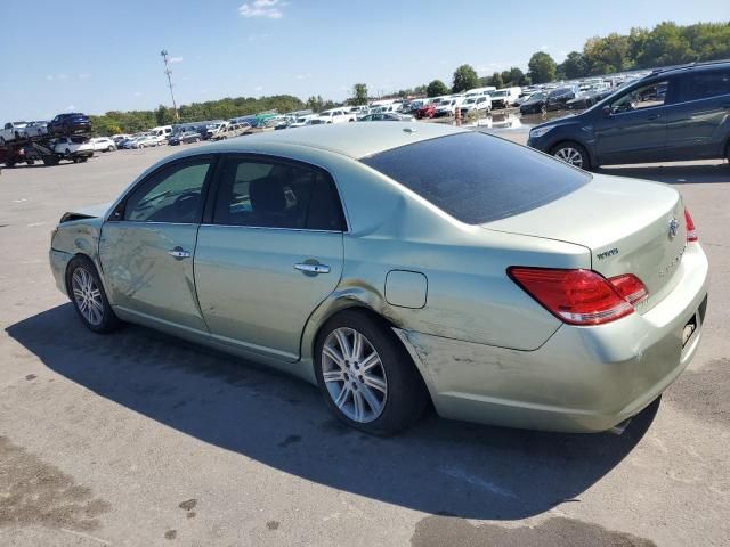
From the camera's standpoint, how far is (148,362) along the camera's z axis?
4680mm

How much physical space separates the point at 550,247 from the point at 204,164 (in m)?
2.44

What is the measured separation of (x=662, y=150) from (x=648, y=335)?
8305 mm

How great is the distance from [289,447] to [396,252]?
1216 mm

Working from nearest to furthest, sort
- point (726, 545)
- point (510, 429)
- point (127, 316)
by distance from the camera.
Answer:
point (726, 545) → point (510, 429) → point (127, 316)

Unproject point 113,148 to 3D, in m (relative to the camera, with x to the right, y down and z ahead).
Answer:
(-23.85, -11.84, 60.03)

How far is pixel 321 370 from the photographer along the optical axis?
3510 millimetres

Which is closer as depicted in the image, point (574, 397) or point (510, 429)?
point (574, 397)

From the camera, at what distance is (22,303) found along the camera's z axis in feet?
21.9

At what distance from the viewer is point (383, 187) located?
3.20 metres

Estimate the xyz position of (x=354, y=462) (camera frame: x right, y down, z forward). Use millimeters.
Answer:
(-54, 942, 3158)

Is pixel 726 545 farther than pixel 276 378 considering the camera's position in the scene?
No

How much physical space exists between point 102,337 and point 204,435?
2.19 metres

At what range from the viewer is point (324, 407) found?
3764 mm

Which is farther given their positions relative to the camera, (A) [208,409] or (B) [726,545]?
(A) [208,409]

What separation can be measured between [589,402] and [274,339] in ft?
5.92

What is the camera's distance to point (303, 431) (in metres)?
3.51

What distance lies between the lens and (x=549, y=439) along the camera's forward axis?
3.19 metres

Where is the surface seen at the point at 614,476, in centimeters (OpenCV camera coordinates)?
(112, 91, 284)

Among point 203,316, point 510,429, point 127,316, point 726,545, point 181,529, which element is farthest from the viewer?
point 127,316

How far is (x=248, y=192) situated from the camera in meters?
3.86

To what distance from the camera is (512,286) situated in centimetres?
266

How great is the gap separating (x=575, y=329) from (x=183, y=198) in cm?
279
